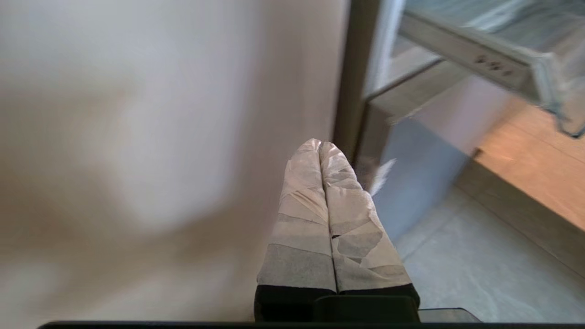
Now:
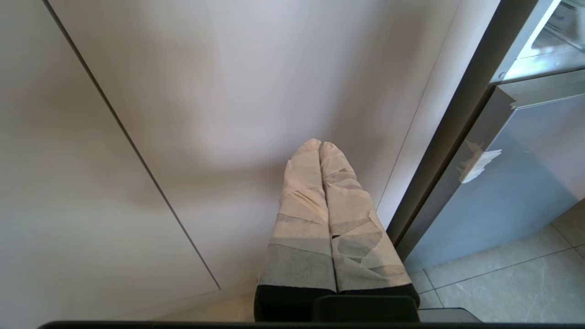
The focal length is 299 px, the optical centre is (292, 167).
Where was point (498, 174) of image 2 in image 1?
[398, 179]
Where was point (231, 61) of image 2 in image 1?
out of view
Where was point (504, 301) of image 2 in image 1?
[438, 270]
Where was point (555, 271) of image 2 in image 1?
[466, 224]
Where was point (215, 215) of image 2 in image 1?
out of view
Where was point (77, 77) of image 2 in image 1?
out of view
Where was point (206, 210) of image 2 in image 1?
out of view
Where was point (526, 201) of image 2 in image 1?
[428, 182]
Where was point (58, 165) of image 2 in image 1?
out of view
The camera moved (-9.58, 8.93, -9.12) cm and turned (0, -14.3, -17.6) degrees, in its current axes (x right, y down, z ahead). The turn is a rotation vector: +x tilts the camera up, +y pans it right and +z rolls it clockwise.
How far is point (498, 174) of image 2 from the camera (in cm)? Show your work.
In image 1: (398, 179)
Lens distortion: small
Corrected for the turn = (398, 179) rotated by (0, 14.3, 17.6) degrees = (481, 229)
Parallax in y = 229 - 174 = 55 px
Pixels from centre = 229 - 167 = 62 px
Depth = (focal length * move down - pixels from centre * move ahead) / parallax = (299 * 8.93 - 62 * (-9.12)) / 55 = (2670.07 - (-565.44)) / 55 = 3235.51 / 55 = 58.8 cm
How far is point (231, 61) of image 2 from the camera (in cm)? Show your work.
In image 1: out of view, so can't triangulate
Depth ≈ 32.6 cm
